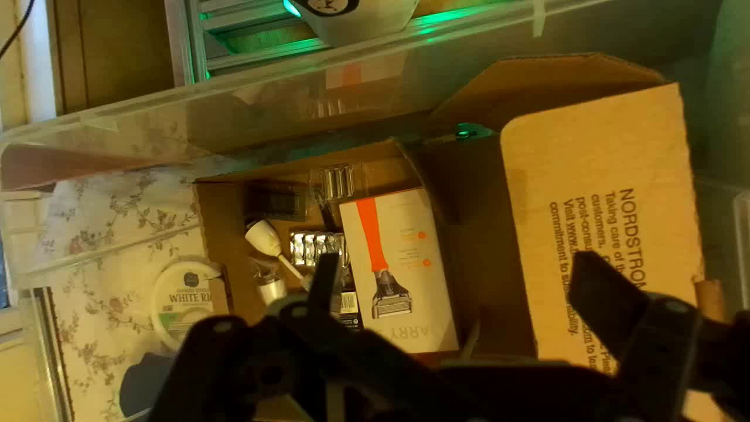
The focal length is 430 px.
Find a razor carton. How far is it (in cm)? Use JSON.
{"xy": [398, 269], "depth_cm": 49.1}
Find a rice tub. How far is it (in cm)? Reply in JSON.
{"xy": [181, 305], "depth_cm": 60.4}
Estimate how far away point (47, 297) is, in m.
0.377
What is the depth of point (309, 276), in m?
0.544
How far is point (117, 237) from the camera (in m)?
0.643
